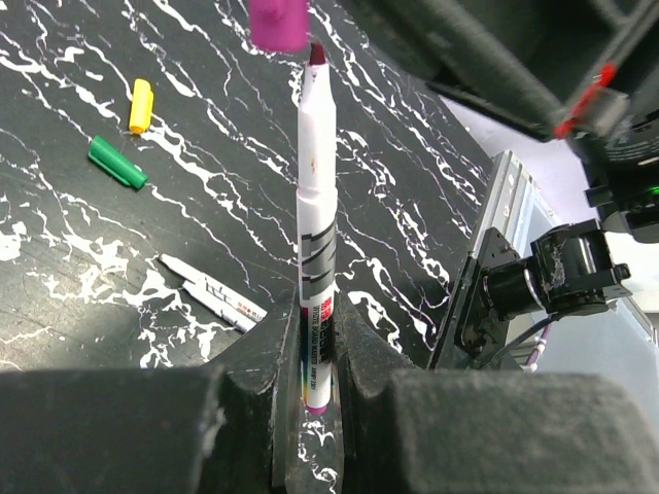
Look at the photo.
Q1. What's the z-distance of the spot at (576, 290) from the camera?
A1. The camera is 15 in from the spot at (576, 290).

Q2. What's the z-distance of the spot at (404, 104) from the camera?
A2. The camera is 21 in from the spot at (404, 104).

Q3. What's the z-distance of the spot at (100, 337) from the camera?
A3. The camera is 9 in from the spot at (100, 337).

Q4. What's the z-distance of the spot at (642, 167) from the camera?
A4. The camera is 7 in from the spot at (642, 167).

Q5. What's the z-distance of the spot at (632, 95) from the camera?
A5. The camera is 4 in from the spot at (632, 95).

